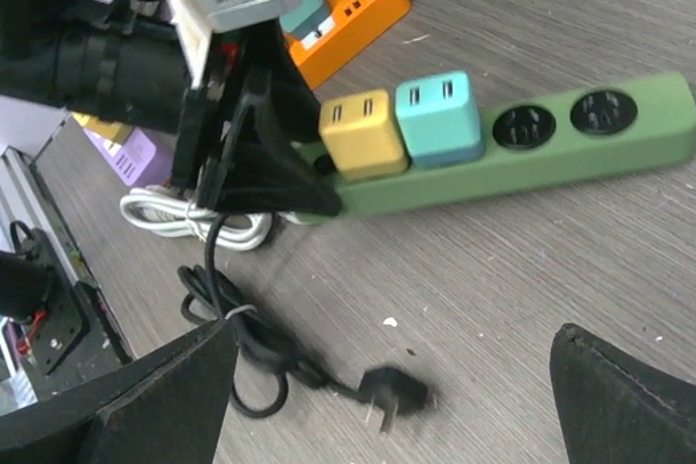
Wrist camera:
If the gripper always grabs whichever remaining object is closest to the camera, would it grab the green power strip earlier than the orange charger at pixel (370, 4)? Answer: yes
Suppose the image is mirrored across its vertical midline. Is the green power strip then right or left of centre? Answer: left
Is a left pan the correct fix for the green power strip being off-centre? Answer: no
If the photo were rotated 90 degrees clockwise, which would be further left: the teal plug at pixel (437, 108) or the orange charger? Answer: the teal plug
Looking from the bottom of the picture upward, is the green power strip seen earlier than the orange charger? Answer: yes
